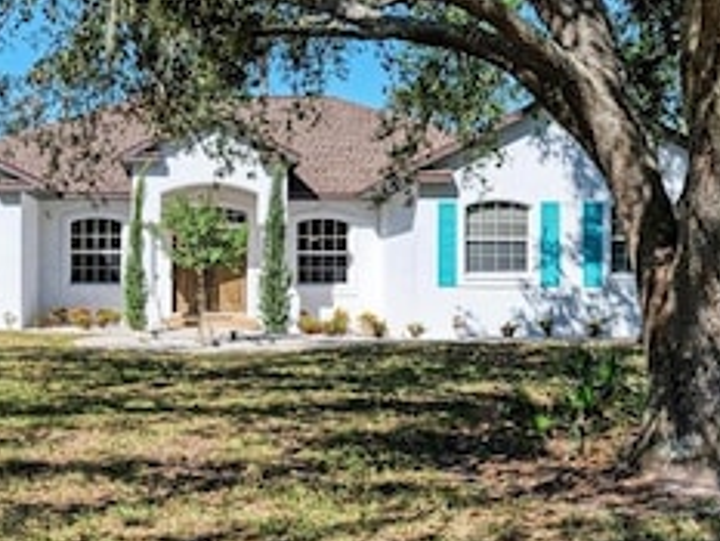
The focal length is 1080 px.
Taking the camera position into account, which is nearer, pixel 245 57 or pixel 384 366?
pixel 245 57

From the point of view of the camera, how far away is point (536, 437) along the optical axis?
365 inches

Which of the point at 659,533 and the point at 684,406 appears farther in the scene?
the point at 684,406

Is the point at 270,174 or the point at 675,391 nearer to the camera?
the point at 675,391

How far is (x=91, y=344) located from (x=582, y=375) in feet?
36.0

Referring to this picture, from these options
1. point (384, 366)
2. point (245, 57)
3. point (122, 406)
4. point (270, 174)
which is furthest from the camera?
point (270, 174)

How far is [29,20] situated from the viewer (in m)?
8.26

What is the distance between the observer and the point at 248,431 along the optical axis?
9.92 metres

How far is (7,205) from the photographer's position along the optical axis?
21.2 meters

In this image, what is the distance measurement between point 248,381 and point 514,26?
724 centimetres

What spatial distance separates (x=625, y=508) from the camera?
7134mm

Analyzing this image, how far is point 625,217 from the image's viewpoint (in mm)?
8367

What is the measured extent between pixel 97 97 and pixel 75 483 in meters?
3.72

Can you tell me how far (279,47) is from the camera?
10489 millimetres

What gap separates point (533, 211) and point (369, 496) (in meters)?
14.6

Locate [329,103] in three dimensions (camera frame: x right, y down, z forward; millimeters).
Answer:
(-851, -4115, 26880)

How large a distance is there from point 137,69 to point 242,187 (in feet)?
40.1

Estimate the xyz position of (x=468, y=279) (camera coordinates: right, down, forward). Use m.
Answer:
(1.98, 0.19, 21.28)

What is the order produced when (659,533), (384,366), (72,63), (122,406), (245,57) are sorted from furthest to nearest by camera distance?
(384,366)
(122,406)
(245,57)
(72,63)
(659,533)

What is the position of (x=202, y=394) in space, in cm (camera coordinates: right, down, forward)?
(-187, 145, 1251)

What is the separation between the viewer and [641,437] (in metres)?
8.29

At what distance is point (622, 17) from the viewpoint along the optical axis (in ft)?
37.6

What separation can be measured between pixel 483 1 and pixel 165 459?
4.19 metres
